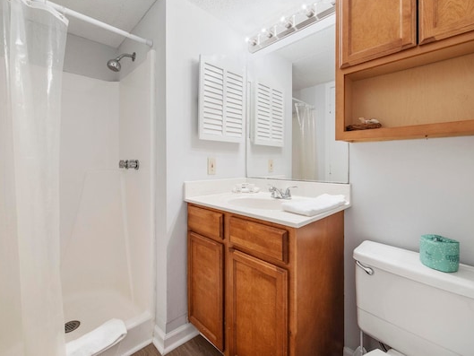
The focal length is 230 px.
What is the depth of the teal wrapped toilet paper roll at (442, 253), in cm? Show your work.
Edges: (419, 253), (459, 253)
Physical size: about 15.4 cm
Size in pixels = 459 - 419 = 40 px
Distance from the camera = focal length * physical size / size in pixels = 230 * 15.4 / 40 = 88.5 cm
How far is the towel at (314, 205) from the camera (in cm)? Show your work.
Edges: (283, 210), (346, 200)
Physical size: about 30.1 cm
Size in pixels = sqrt((346 - 283)^2 + (210 - 200)^2) = 64 px
Distance from the camera = focal length * physical size / size in pixels = 230 * 30.1 / 64 = 108.2 cm
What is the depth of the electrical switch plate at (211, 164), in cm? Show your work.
Edges: (211, 157), (211, 175)
Physical size: about 13.2 cm
Size in pixels = 175 - 157 = 18 px
Distance from the camera = focal length * physical size / size in pixels = 230 * 13.2 / 18 = 168.7 cm
